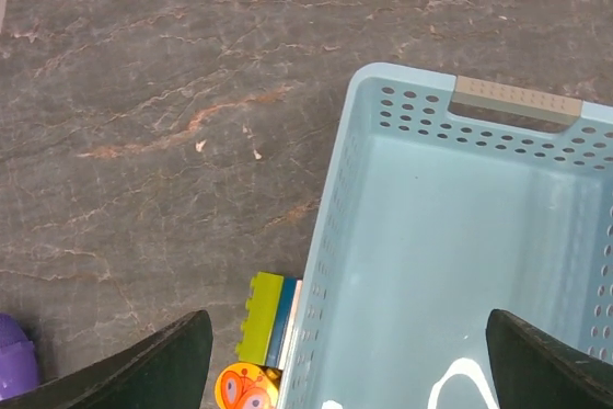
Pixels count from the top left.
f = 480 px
Question: Does the light-blue basket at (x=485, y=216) lie left or right of the jaws?
Answer: right

Question: Determine if the end effector, advanced 9.2 cm along its pointing direction, would still be short of the light-blue basket.
Answer: yes

